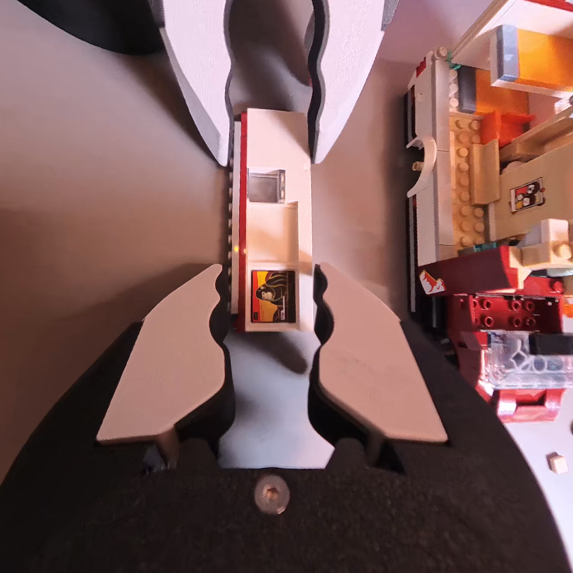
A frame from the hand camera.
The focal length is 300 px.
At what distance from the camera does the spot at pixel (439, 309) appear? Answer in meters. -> 0.153 m.
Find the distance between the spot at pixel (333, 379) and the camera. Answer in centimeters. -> 7.5 cm.
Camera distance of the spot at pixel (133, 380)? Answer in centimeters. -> 7.2 cm.
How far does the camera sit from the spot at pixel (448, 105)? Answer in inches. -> 6.1 in.
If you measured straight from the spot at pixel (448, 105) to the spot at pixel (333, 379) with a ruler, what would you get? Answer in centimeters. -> 15.8 cm.
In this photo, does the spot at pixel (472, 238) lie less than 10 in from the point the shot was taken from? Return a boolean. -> True
